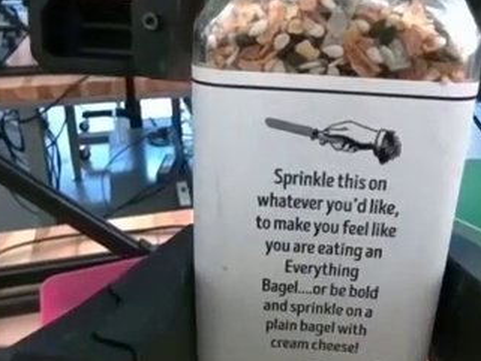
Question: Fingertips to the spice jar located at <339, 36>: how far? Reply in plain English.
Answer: Straight-line range from the fingertips to the spice jar located at <339, 36>: 0.054 meters.

